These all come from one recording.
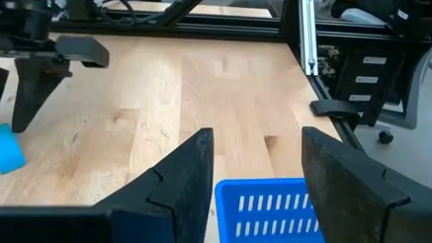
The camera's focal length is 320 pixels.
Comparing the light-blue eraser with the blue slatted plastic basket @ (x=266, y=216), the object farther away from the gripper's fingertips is the light-blue eraser.
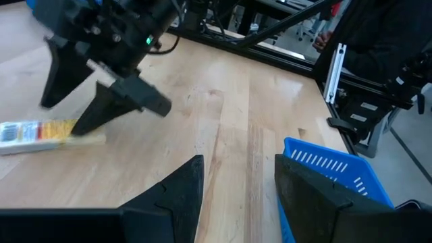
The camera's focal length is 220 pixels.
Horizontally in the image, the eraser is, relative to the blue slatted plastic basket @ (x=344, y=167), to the left.
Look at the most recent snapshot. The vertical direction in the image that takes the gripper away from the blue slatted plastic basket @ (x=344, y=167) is up.
